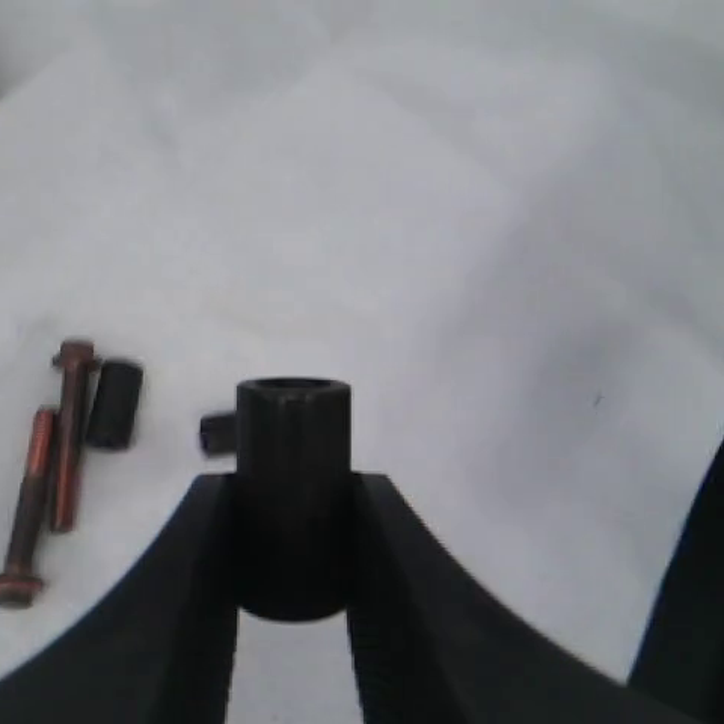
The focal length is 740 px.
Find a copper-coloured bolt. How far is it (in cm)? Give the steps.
Position in the image: (76, 361)
Edge pixels: (72, 530), (75, 340)
Span in the image = √((75 − 72)² + (530 − 340)²) = 190 px
Physical span ≈ 7.7 cm
Distance = focal length × physical span ÷ span in the image = 740 × 7.7 ÷ 190 = 30.0 cm
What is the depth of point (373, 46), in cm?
44.9
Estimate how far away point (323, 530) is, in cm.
10.5
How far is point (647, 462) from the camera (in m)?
0.39
